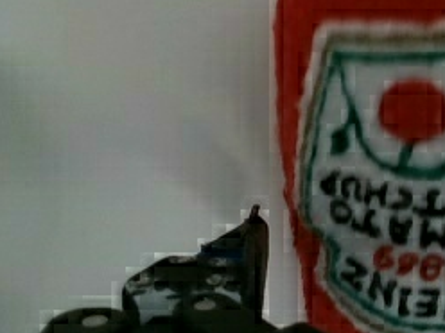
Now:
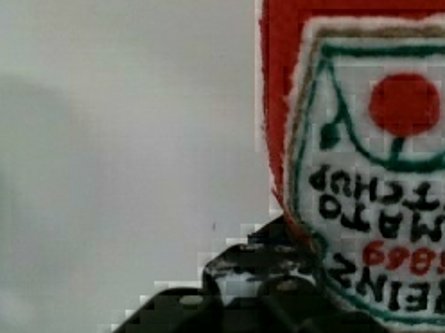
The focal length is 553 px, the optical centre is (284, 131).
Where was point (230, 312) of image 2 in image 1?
on the gripper
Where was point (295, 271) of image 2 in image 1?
on the gripper
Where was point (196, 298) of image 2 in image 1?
on the gripper
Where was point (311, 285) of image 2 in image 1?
on the gripper
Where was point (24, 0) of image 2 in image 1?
out of view
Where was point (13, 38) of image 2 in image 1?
out of view
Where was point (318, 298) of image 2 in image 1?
on the gripper
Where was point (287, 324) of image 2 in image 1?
on the gripper
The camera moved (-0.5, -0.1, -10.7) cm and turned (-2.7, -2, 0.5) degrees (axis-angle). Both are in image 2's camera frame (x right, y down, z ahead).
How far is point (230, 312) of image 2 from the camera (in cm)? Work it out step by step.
Match in image 1: it moves with the camera, so can't triangulate
Depth by eye ≈ 10.7 cm
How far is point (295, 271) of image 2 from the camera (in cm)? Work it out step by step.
Match in image 1: it moves with the camera, so can't triangulate
Depth by eye ≈ 11.6 cm
